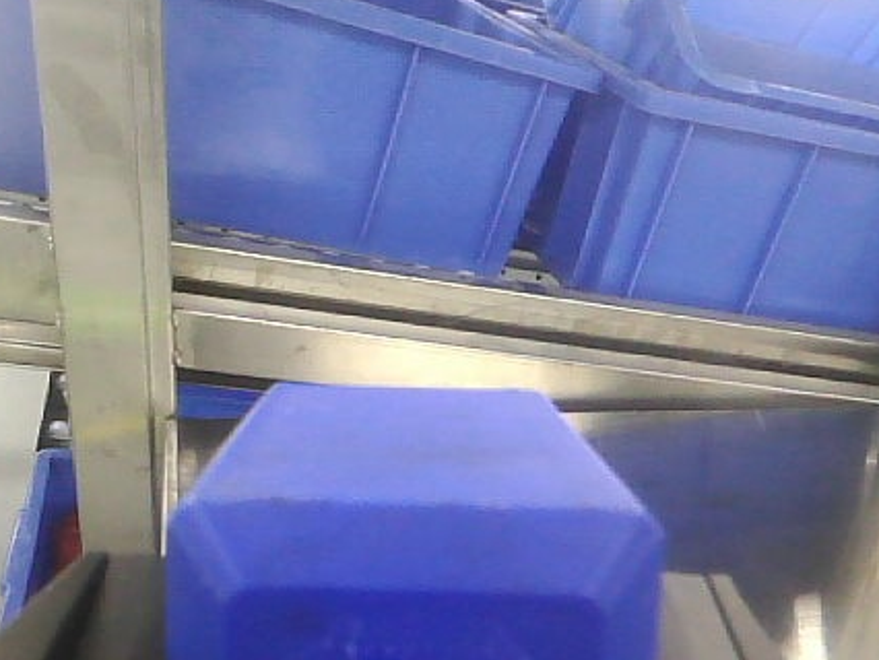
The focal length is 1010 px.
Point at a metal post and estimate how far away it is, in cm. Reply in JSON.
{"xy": [98, 15], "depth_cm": 51.3}
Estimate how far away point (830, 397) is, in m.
0.767
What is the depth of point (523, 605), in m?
0.076
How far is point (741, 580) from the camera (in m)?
0.556
